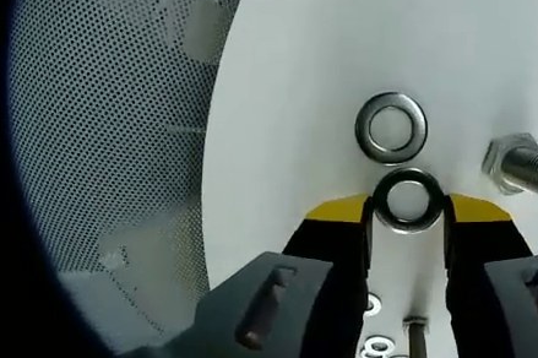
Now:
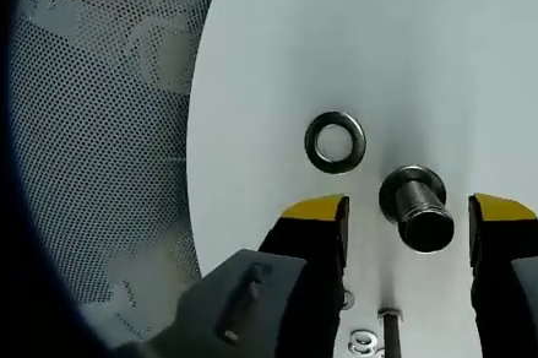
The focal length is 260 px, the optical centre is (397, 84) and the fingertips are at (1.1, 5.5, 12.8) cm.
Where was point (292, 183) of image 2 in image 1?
[328, 173]
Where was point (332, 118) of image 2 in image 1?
[390, 100]
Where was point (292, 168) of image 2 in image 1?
[330, 156]
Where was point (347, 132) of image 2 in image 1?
[406, 117]
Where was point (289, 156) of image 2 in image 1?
[329, 143]
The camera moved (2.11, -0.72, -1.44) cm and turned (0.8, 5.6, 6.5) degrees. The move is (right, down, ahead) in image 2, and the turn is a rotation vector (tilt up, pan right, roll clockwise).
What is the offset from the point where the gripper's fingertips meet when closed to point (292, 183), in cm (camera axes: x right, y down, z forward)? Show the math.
Same point in image 1: (328, 173)
Lens distortion: too large to triangulate
Depth by eye ~ 14.0 cm
Right of the camera ~ -6.4 cm
Down from the camera ~ 6.0 cm
From the fingertips = (right, down, depth) - fingertips = (-6.4, 6.0, 14.0) - (1.1, 5.5, 12.8) = (-7.5, 0.5, 1.2) cm
Between the fingers? no
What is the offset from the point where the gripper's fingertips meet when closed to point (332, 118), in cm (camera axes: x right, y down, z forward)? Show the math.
Same point in image 1: (390, 100)
Lens distortion: small
With the camera's turn undone = (390, 100) rotated by (-0.8, -5.6, -6.5) degrees = (367, 106)
Disparity in x = 367 - 332 = 35 px
Pixels from centre = 367 - 397 = -30 px
Depth = (focal length * move right - pixels from centre * move ahead) / disparity = (260 * 2.11 - (-30) * (-1.44)) / 35 = (548.6 - 43.2) / 35 = 505.4 / 35 = 14.4 cm
Right of the camera = (x - centre x) * depth / focal length = (332 - 397) * 14.4 / 260 = -3.6 cm
Down from the camera = (y - centre y) * depth / focal length = (118 - 84) * 14.4 / 260 = 1.9 cm
From the fingertips = (right, down, depth) - fingertips = (-3.6, 1.9, 14.4) - (1.1, 5.5, 12.8) = (-4.7, -3.6, 1.6) cm
Between the fingers? no
